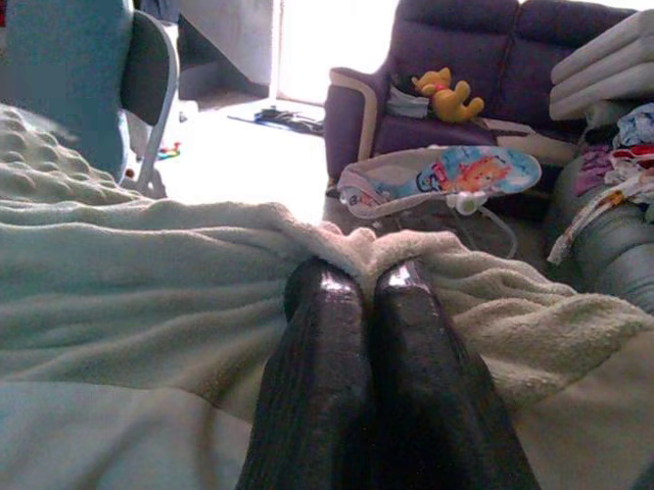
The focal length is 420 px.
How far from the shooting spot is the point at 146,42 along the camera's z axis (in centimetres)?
75.5

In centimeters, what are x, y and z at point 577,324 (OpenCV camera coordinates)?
(5.2, 1.7, 8.6)

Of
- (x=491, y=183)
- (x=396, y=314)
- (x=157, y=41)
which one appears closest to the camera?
(x=396, y=314)

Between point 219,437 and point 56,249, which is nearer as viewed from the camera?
point 219,437

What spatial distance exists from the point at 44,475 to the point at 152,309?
4.0 cm

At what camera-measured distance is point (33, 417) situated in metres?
0.080

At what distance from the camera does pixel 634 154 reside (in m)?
1.125

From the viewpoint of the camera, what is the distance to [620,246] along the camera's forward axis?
932 mm

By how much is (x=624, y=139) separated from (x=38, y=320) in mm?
1463

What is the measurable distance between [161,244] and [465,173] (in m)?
1.469

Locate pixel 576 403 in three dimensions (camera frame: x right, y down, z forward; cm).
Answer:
(4.6, 3.0, 7.6)

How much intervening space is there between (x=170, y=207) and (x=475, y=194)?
122.4cm

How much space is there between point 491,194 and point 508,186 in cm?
8.7

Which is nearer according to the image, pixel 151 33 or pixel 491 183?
pixel 151 33

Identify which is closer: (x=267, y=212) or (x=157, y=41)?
(x=267, y=212)

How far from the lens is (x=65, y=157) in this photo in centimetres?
21.2

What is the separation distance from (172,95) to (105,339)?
0.759m

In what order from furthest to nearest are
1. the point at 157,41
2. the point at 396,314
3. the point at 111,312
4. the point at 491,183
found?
1. the point at 491,183
2. the point at 157,41
3. the point at 111,312
4. the point at 396,314

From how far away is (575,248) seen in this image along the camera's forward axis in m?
1.106

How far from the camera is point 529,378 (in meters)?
0.080

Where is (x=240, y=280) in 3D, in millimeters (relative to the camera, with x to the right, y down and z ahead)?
(-23, 10, 108)

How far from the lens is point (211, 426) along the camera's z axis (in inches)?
3.14

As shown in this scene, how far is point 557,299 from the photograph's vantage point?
0.108m
